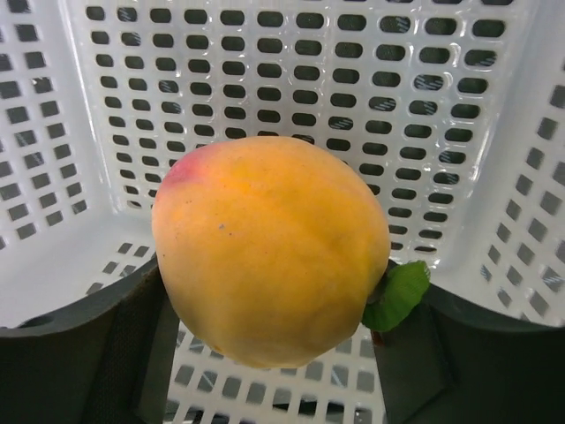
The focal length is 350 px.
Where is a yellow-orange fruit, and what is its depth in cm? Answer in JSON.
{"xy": [271, 233], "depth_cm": 9.1}
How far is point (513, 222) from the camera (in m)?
0.151
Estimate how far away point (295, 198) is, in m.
0.094
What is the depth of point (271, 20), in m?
0.137
